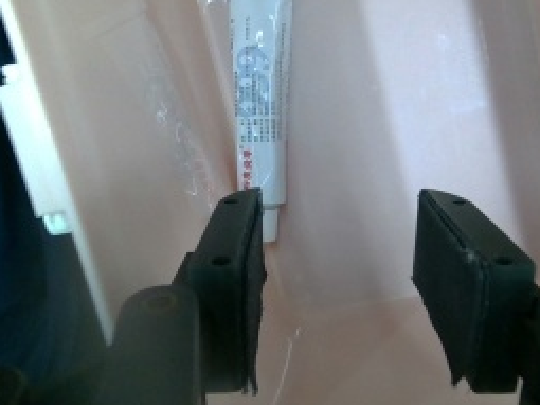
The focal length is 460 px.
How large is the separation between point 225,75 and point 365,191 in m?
0.089

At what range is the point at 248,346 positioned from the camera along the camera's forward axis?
82 mm

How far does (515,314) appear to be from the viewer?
0.233 ft

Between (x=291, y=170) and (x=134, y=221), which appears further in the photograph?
(x=291, y=170)

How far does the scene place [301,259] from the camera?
23.7cm

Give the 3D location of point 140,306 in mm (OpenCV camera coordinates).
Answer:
(-20, 16, 72)

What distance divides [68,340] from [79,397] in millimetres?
293

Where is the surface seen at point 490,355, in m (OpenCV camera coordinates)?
(0.036, 0.025, 0.074)

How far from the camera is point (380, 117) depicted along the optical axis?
0.706 ft

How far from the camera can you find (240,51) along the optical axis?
21.2cm

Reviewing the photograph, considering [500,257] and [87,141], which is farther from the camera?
[87,141]

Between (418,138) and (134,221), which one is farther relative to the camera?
(418,138)

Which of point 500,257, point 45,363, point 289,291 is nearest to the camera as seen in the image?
point 500,257

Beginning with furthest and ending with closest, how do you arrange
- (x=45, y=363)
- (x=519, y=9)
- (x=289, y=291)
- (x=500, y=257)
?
1. (x=45, y=363)
2. (x=289, y=291)
3. (x=519, y=9)
4. (x=500, y=257)

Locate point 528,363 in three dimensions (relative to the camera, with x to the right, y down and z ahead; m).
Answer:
(0.040, 0.025, 0.069)

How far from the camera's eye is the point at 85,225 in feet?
0.377

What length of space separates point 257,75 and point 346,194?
7.1 cm

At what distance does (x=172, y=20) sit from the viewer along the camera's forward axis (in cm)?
22.4

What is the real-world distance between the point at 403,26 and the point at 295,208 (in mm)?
100

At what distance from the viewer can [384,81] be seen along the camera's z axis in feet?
0.694

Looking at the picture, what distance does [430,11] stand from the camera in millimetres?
201

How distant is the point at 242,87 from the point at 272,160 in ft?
0.117

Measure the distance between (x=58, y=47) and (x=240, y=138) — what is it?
10.5cm
